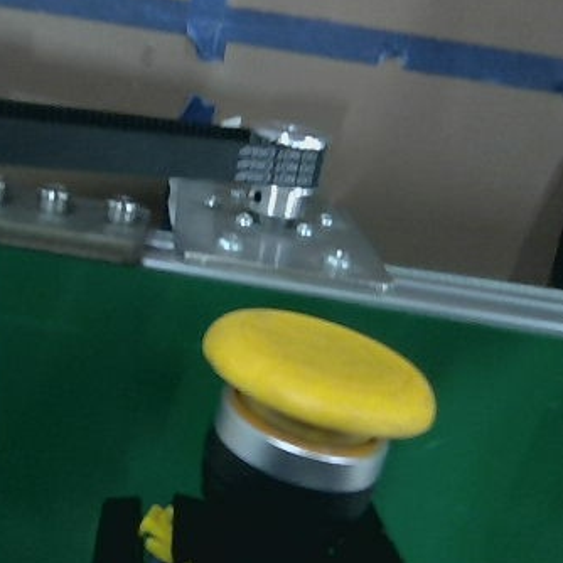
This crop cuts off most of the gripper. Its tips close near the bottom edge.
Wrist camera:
Operator: Say how far the tool tip is from the yellow cap seen at (322, 375). Answer in a sentence.
Robot: The gap between the jaw tips and the yellow cap seen at (322, 375) is about 4.7 cm.
